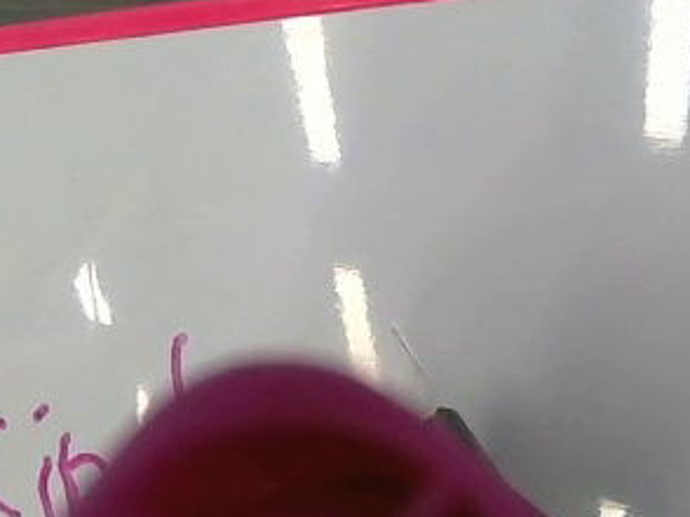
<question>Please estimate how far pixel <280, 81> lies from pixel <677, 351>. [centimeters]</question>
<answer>8.8 centimeters</answer>
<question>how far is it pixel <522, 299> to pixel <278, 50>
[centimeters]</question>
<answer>6.5 centimeters</answer>
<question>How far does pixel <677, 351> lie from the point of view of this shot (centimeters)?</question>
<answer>15.3 centimeters</answer>
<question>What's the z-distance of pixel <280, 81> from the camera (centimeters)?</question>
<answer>17.8 centimeters</answer>
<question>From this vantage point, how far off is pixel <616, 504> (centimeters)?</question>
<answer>16.1 centimeters</answer>
